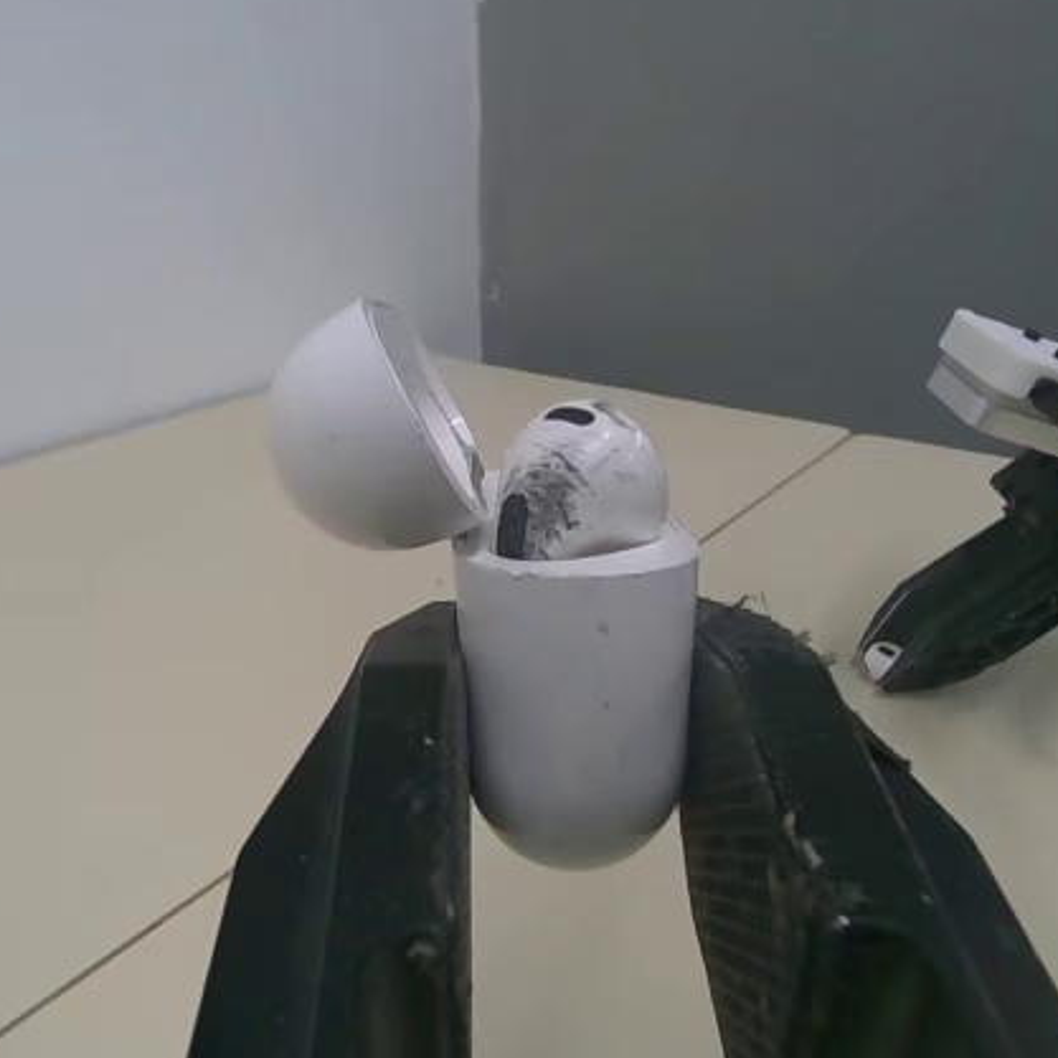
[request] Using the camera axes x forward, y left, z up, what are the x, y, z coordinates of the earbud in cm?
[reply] 7.6, -0.7, 0.6
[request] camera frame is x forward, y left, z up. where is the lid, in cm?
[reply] 7.5, 0.8, 0.7
